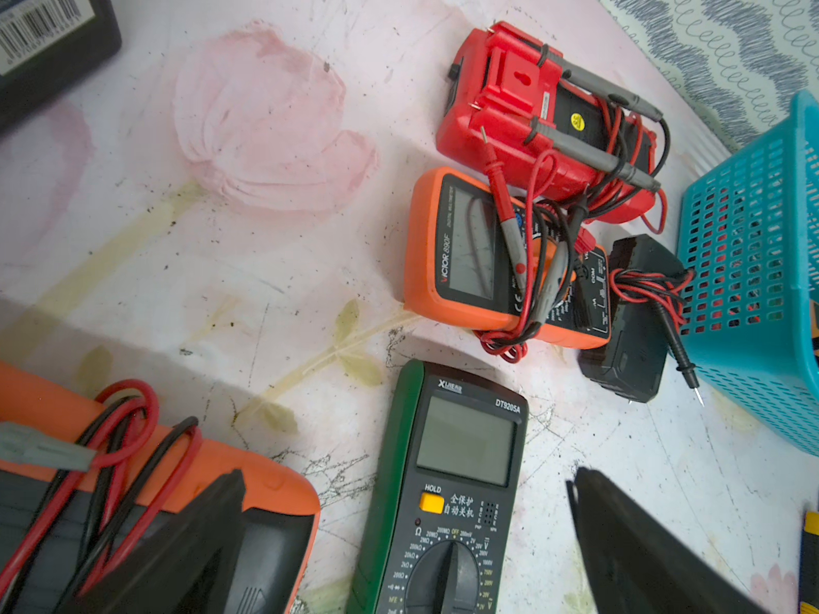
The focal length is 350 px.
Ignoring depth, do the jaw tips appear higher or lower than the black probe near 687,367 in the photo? The jaw tips are lower in the photo.
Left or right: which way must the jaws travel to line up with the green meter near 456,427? Right, no doubt.
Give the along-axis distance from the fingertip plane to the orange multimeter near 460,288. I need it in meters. 0.108 meters ahead.
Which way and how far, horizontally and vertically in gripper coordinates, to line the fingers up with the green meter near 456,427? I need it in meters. Shift 0.026 meters right and 0.063 meters down.
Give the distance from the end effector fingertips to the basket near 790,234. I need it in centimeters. 33.7 centimeters, roughly.
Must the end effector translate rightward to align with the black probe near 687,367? Yes.
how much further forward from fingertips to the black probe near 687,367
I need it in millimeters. Around 147 millimeters forward.
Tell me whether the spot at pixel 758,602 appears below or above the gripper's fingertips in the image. In the image, the spot at pixel 758,602 is below the gripper's fingertips.
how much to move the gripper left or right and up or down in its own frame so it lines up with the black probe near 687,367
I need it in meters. Move the gripper 0.207 meters right and 0.074 meters down.
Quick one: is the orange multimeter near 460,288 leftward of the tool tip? No.
